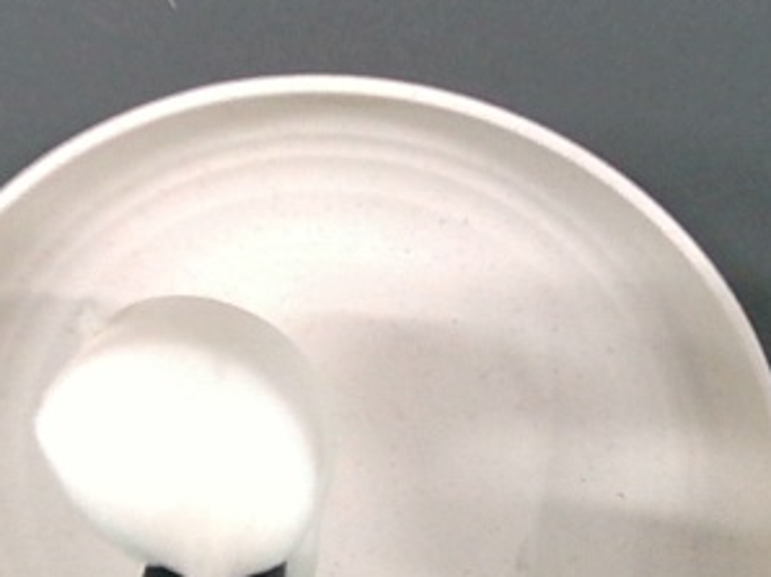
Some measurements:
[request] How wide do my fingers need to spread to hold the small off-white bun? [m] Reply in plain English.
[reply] roughly 0.042m
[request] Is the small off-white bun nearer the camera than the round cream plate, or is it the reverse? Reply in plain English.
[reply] The small off-white bun, I think.
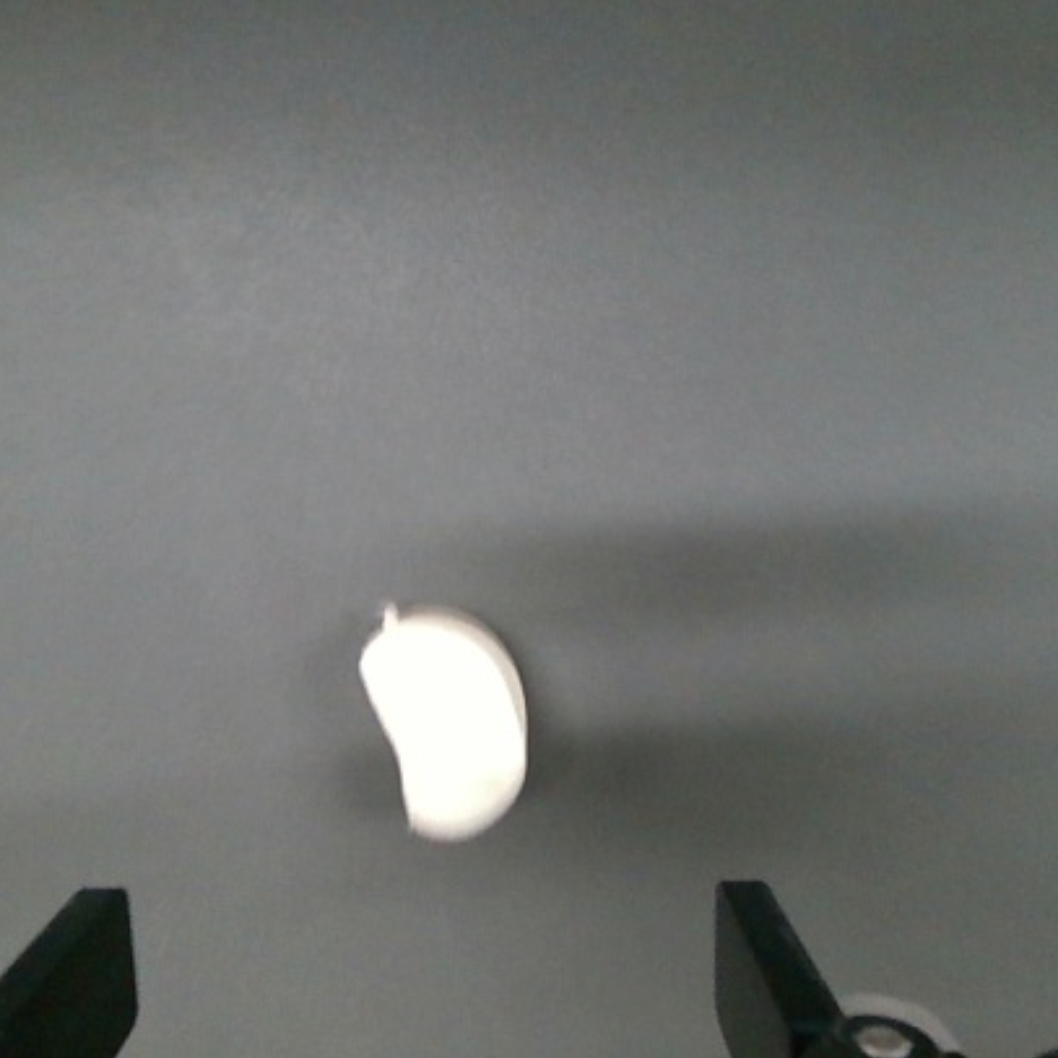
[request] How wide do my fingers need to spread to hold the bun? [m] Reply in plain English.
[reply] roughly 0.043m
